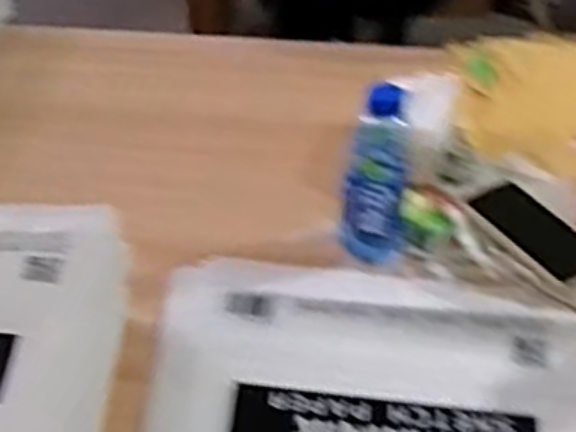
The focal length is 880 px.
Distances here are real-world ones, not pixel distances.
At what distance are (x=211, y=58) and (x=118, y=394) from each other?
0.632 m

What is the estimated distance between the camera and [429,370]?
0.868 m

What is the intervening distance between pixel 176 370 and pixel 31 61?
615 millimetres

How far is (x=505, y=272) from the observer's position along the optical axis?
97.4cm

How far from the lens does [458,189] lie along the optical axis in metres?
1.055

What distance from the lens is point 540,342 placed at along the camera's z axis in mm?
898

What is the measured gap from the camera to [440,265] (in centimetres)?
98.3

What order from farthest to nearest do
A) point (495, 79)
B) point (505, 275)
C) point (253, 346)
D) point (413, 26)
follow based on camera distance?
point (413, 26), point (495, 79), point (505, 275), point (253, 346)

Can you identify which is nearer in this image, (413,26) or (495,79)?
(495,79)

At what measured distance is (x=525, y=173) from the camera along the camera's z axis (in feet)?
3.551

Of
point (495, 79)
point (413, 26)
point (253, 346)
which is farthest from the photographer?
point (413, 26)

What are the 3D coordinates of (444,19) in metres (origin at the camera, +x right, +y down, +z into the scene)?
(0.329, -0.425, 1.954)

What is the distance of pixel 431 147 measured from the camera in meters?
1.102

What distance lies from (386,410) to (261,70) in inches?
23.82

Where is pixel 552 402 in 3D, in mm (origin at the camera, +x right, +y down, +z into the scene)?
(238, 171, 851)

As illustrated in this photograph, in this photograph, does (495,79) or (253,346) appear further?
(495,79)

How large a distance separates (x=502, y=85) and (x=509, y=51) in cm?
14.0

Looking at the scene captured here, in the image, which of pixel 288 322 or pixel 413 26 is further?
pixel 413 26

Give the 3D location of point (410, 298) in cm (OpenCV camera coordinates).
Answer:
(12.3, 8.6, 93.7)

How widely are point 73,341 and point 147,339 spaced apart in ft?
0.581

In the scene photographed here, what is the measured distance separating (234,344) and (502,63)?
64.5 centimetres

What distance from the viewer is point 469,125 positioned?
1158 mm

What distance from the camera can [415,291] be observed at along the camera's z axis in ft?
3.115
